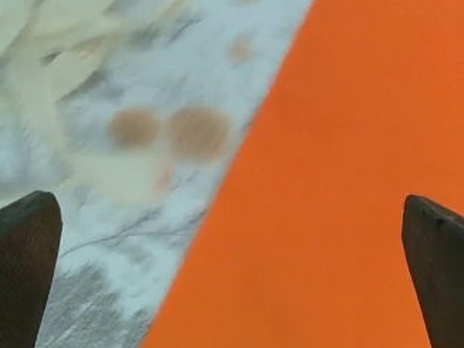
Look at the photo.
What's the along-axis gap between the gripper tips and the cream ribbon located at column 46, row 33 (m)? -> 0.195 meters
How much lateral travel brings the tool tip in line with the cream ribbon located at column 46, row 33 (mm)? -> left by 118 millimeters
